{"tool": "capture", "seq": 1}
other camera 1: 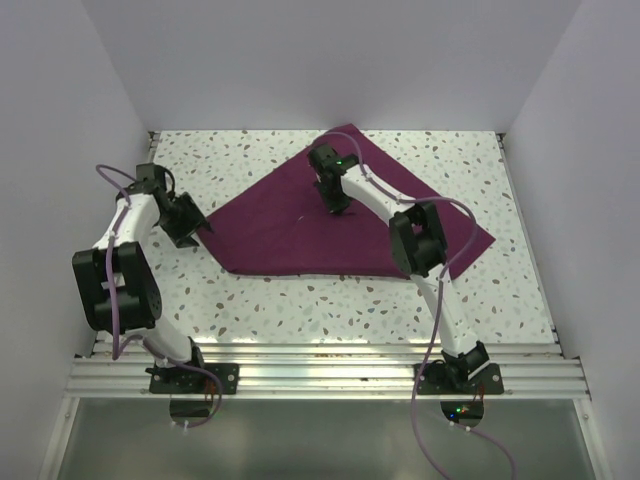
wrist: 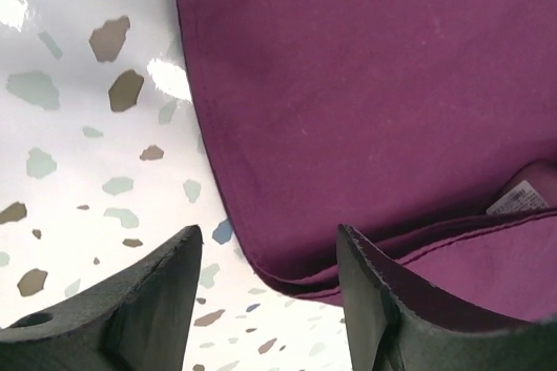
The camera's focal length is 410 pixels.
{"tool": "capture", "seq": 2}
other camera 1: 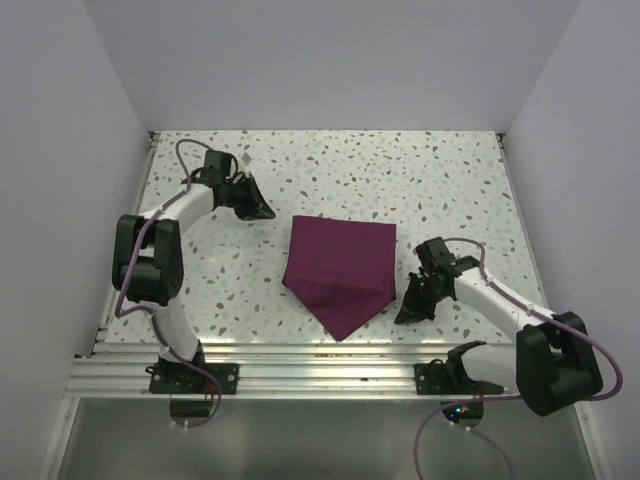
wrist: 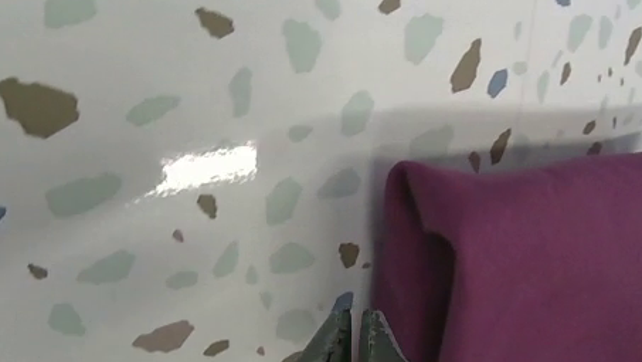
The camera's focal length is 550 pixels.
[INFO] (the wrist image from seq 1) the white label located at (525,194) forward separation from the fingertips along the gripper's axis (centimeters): 10.9
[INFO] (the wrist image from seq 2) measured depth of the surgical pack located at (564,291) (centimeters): 24.2
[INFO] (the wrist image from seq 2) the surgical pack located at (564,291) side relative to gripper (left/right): right
